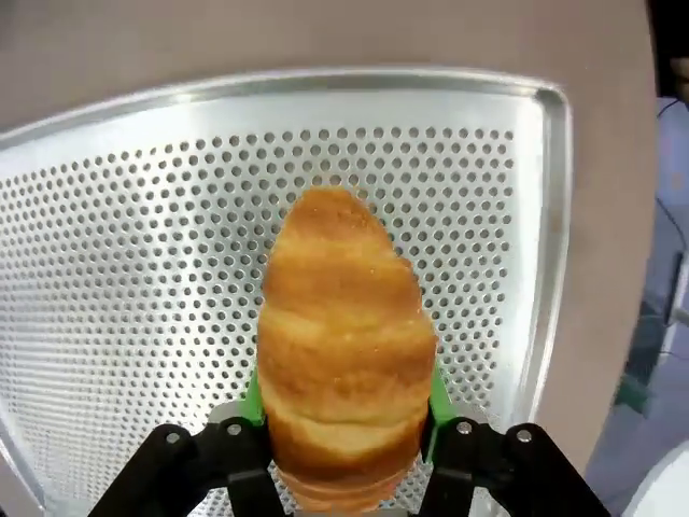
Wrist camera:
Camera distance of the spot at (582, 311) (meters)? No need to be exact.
0.21 m
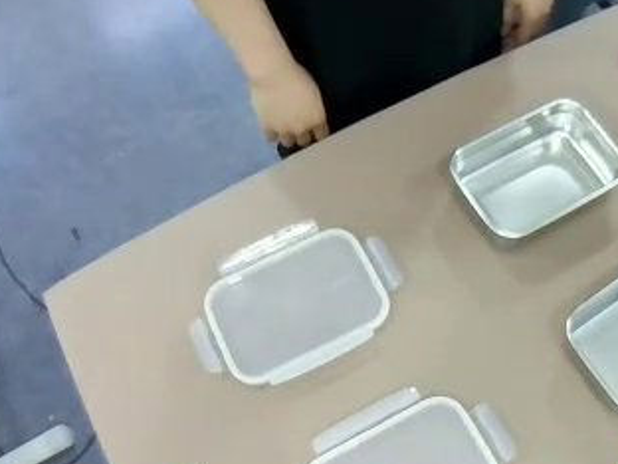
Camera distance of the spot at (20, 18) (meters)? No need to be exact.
2.33 m
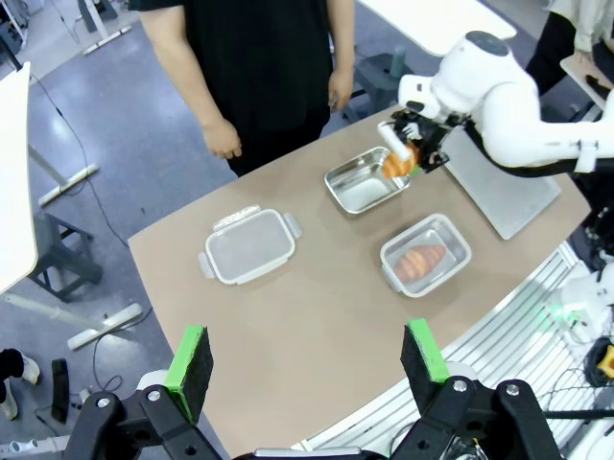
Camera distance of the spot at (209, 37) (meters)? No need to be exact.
0.62 m
